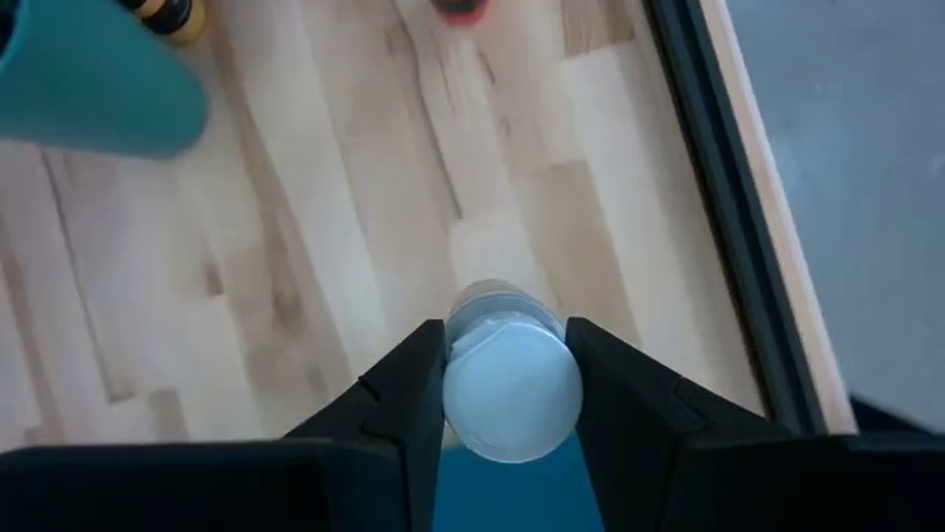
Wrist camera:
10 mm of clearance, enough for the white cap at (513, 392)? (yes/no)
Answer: No
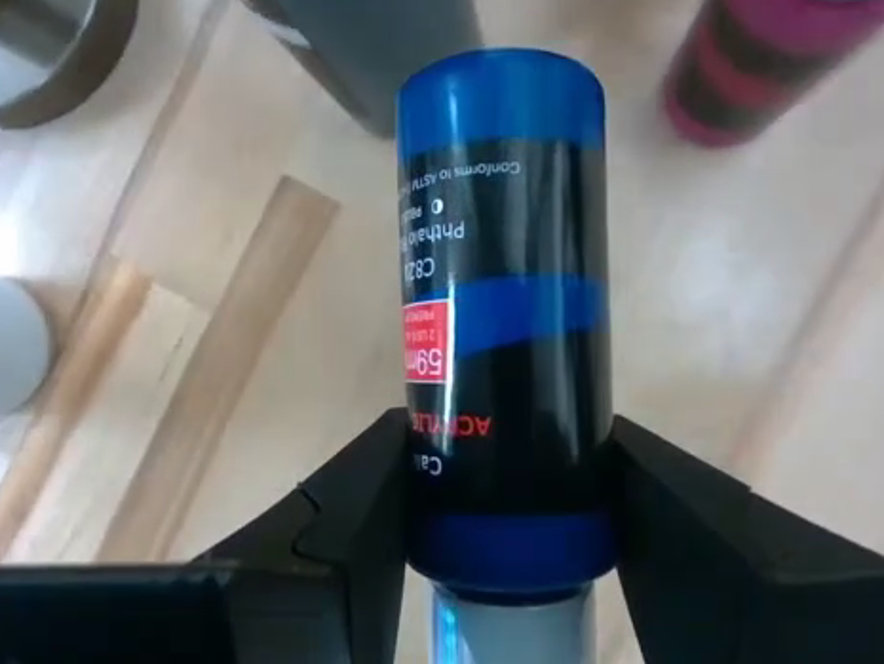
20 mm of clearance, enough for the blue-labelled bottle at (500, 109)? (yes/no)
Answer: No
